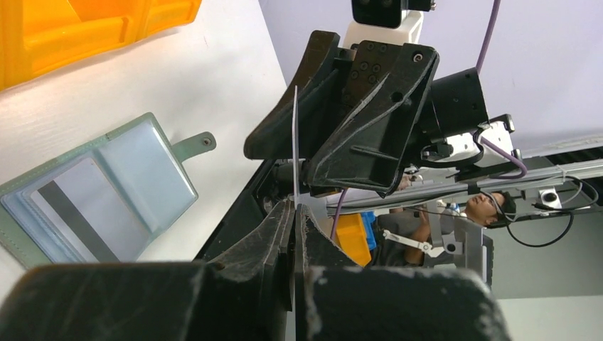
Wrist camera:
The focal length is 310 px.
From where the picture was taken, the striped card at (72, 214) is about 0.222 metres away.
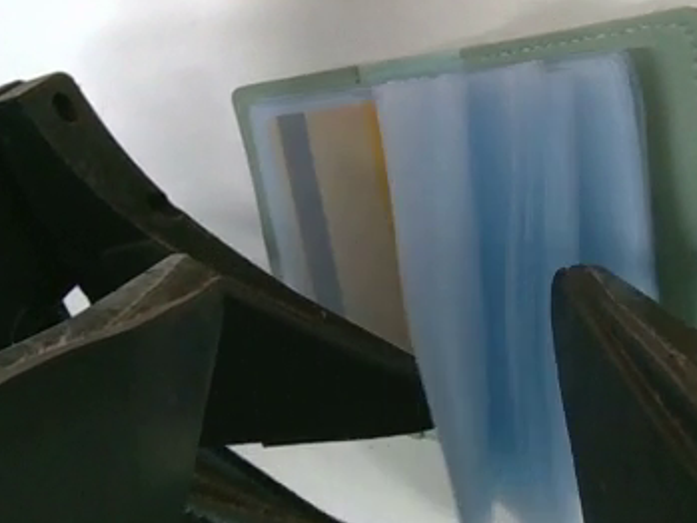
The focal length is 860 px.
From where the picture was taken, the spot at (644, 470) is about 0.100 metres away.
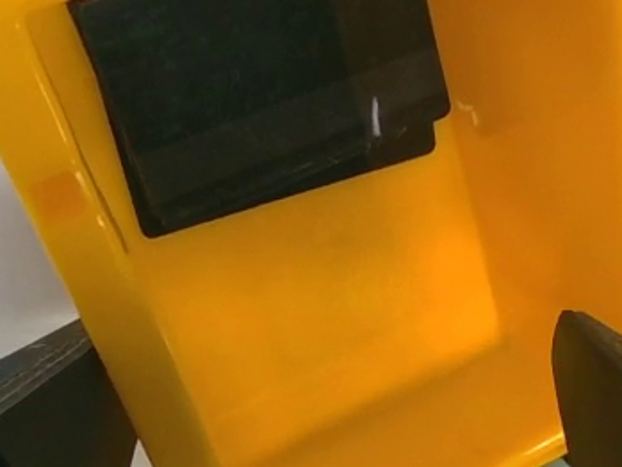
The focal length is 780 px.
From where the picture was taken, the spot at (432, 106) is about 0.180 metres away.
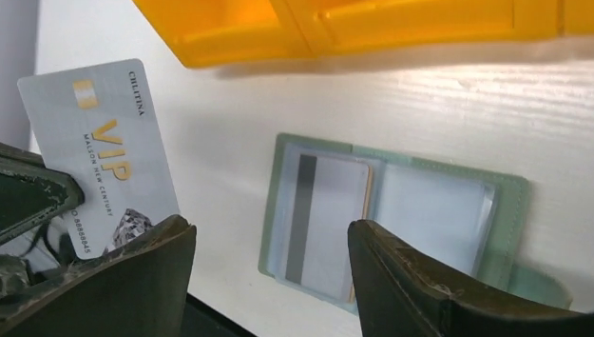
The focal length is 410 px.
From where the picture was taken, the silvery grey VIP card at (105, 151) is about 0.173 metres away.
